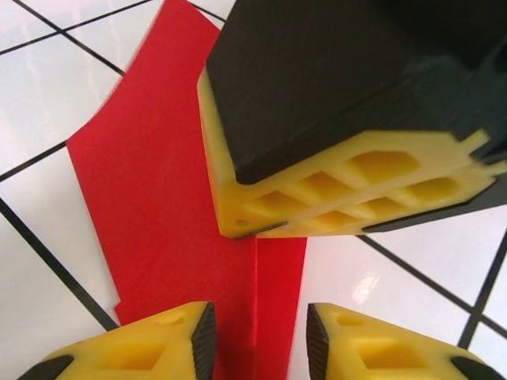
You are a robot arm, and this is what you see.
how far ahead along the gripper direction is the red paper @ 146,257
0.044 m or so.
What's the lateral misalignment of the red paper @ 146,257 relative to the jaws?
Estimate: 0.045 m left.
